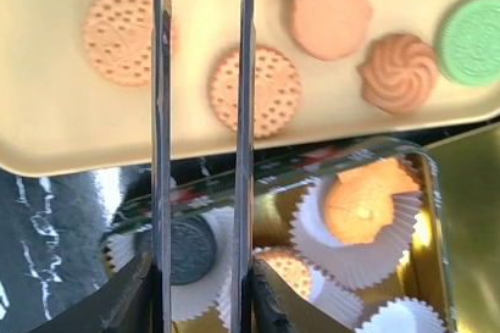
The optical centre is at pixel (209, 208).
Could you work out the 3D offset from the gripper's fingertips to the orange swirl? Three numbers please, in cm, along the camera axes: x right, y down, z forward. (10.0, -9.0, 9.7)
